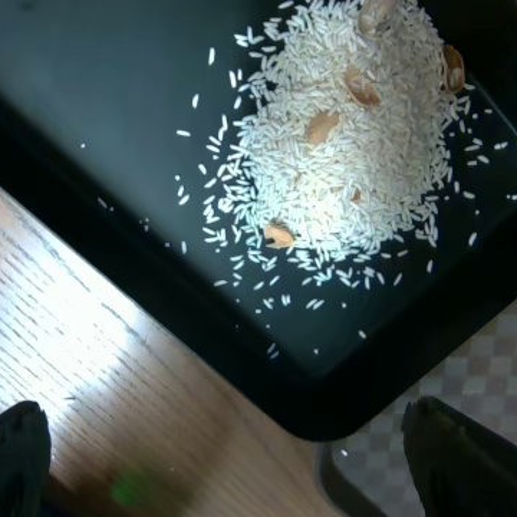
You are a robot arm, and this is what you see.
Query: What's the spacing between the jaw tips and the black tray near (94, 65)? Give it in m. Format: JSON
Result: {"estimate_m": 0.176}
